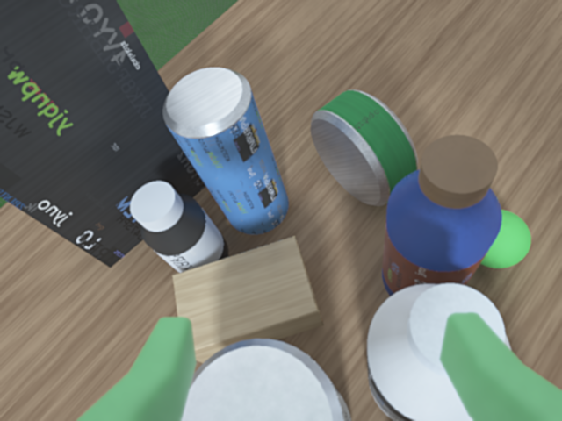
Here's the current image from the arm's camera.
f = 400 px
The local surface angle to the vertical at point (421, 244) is 28 deg.
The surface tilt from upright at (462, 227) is 28 deg.
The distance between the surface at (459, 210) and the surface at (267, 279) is 13.6 centimeters.
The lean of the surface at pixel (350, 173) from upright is 0 deg.
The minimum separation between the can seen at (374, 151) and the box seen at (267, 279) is 6.3 centimeters.
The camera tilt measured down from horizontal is 59 deg.
